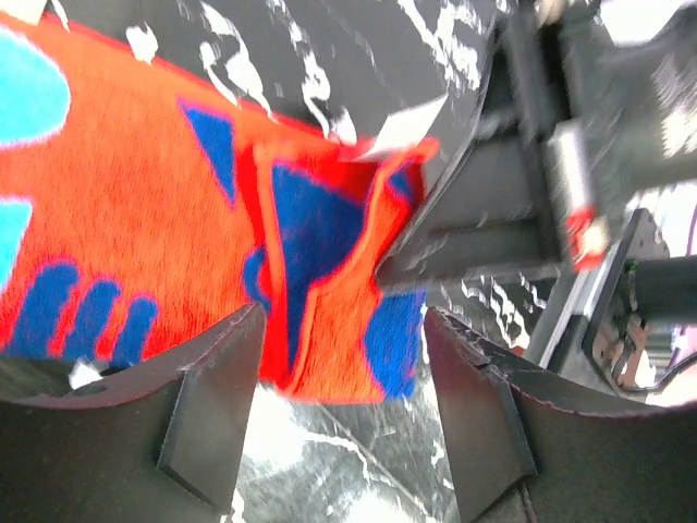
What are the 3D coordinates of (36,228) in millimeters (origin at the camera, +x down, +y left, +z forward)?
(-14, 115, 154)

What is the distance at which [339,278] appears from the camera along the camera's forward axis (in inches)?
7.77

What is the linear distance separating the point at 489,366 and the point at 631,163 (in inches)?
4.12

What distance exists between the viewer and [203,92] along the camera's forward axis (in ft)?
0.65

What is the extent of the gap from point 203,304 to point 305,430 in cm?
7.9

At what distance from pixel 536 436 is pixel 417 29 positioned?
0.956 ft

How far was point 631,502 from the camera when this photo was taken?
0.160 feet

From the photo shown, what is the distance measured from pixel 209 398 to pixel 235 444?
2.8 centimetres

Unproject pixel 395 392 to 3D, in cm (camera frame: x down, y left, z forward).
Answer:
(6.2, -2.2, 20.6)

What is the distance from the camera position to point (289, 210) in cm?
20.2

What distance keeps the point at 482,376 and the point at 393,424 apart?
15.7cm

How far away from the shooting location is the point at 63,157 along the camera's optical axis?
0.16 meters

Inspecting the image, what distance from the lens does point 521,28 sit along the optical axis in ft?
0.51

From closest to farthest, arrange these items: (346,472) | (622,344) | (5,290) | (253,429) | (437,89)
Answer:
1. (5,290)
2. (253,429)
3. (346,472)
4. (437,89)
5. (622,344)

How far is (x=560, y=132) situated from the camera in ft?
0.49

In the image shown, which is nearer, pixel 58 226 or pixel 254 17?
pixel 58 226

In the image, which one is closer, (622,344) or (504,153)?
(504,153)

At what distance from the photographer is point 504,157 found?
0.17 metres

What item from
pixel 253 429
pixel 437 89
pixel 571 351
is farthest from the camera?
pixel 571 351

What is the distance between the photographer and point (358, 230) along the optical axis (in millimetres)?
206

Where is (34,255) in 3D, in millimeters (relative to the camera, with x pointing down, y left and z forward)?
(-4, 115, 153)

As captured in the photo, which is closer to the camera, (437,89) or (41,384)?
(41,384)

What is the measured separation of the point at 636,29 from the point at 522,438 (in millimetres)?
608
